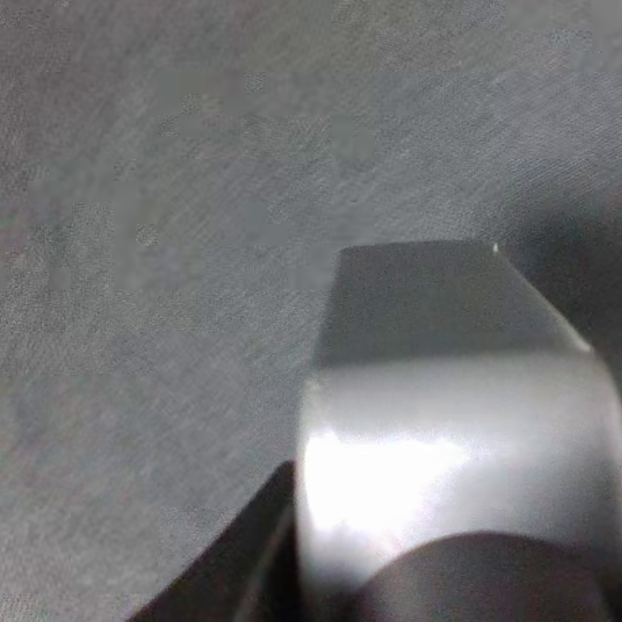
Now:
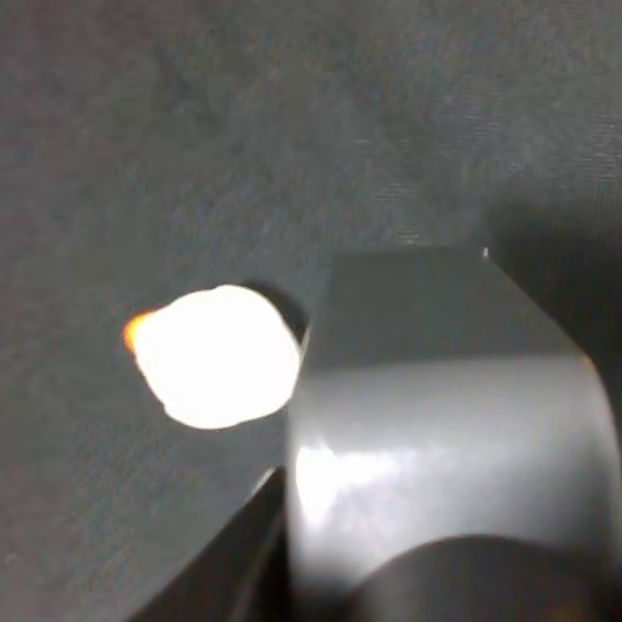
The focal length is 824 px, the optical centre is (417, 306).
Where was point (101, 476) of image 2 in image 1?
[540, 43]
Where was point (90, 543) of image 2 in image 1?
[518, 101]
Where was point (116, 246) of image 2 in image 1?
out of view
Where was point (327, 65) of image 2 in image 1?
out of view
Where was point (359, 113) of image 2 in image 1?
out of view
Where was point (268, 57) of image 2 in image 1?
out of view
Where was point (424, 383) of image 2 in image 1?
moved
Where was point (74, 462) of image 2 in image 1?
[520, 24]
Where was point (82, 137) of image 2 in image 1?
out of view
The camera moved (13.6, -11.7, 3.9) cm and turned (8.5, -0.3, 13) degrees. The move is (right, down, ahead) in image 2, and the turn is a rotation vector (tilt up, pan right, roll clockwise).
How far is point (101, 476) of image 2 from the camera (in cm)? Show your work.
In image 1: (540, 43)
Lens distortion: small
Without the rotation = (540, 43) rotated by (-8.5, 0.3, -13) degrees = (493, 151)
Shift in x = 493 - 101 = 392 px
Pixels from centre = 493 - 417 = 76 px
Depth = (focal length * move right - pixels from centre * move ahead) / shift = (824 * 13.6 - 76 * 3.9) / 392 = (11206.4 - 296.4) / 392 = 10910 / 392 = 27.8 cm
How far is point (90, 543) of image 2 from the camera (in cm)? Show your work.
In image 1: (518, 101)
Lens distortion: small
Without the rotation = (518, 101) rotated by (-8.5, 0.3, -13) degrees = (486, 209)
Shift in x = 486 - 90 = 396 px
Pixels from centre = 486 - 417 = 69 px
Depth = (focal length * move right - pixels from centre * move ahead) / shift = (824 * 13.6 - 69 * 3.9) / 396 = (11206.4 - 269.1) / 396 = 10937.3 / 396 = 27.6 cm
